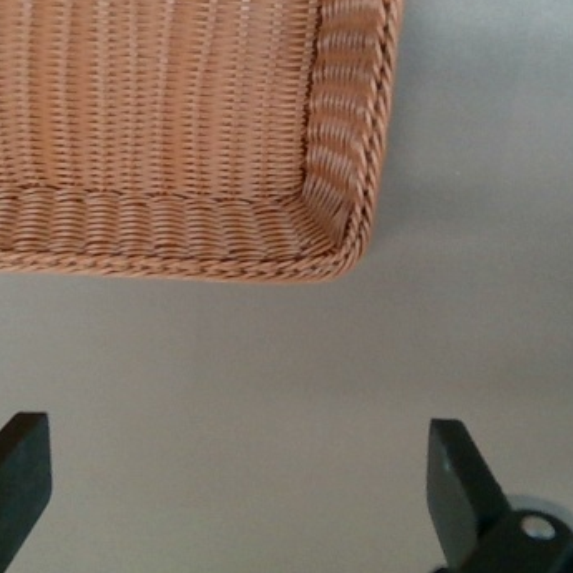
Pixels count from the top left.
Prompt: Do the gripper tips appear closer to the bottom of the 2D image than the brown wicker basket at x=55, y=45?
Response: Yes.

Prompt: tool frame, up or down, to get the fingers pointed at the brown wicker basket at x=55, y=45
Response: Go up.

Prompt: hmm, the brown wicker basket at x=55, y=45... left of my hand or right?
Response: For the brown wicker basket at x=55, y=45, it's left.

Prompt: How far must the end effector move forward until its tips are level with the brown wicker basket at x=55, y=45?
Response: 25 cm from the fingertips.

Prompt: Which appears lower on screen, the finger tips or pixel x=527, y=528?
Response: In the picture, pixel x=527, y=528 appears lower than the finger tips.

